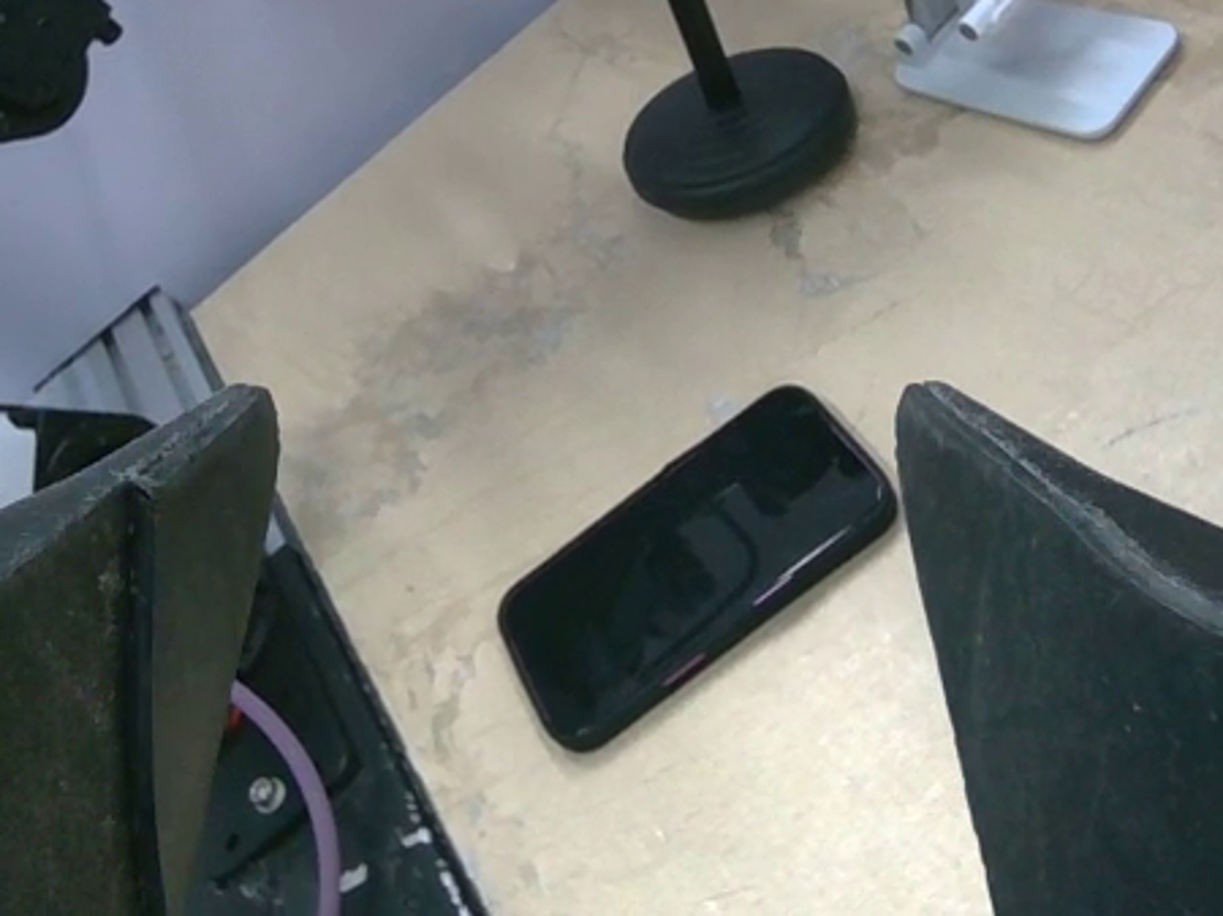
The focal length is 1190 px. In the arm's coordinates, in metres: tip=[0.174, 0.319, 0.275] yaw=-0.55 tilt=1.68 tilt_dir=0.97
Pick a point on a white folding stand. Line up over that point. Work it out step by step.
White folding stand: pixel (1028, 61)
Spot straight below the gripper: below the image
Gap right in the image ≈ 0.089 m
Gap up in the image ≈ 0.341 m
Image right, in the arm's axes = (cos(yaw), sin(yaw)) = (cos(-0.55), sin(-0.55)) = (0.853, -0.523)
Image up, in the arm's axes = (-sin(yaw), cos(yaw)) = (0.523, 0.853)
Move = gap right × image right + gap up × image up = 0.089 × (0.853, -0.523) + 0.341 × (0.523, 0.853) = (0.254, 0.244) m
Goal = tip + move = (0.174, 0.319) + (0.254, 0.244) = (0.428, 0.563) m
Distance to move = √(0.254² + 0.244²) = 0.352 m
Lined up before the move (within 0.02 m)? 0.352 ≥ 0.02, so no
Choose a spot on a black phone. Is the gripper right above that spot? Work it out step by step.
Black phone: pixel (773, 498)
Spot straight below the gripper: below the image
Gap right in the image ≈ -0.052 m
Gap up in the image ≈ 0.158 m
Image right, in the arm's axes = (cos(yaw), sin(yaw)) = (cos(-0.55), sin(-0.55)) = (0.853, -0.523)
Image up, in the arm's axes = (-sin(yaw), cos(yaw)) = (0.523, 0.853)
Move = gap right × image right + gap up × image up = -0.052 × (0.853, -0.523) + 0.158 × (0.523, 0.853) = (0.038, 0.162) m
Goal = tip + move = (0.174, 0.319) + (0.038, 0.162) = (0.212, 0.481) m
Distance to move = √(0.038² + 0.162²) = 0.166 m
Lined up (within 0.02 m)? 0.166 ≥ 0.02, so no
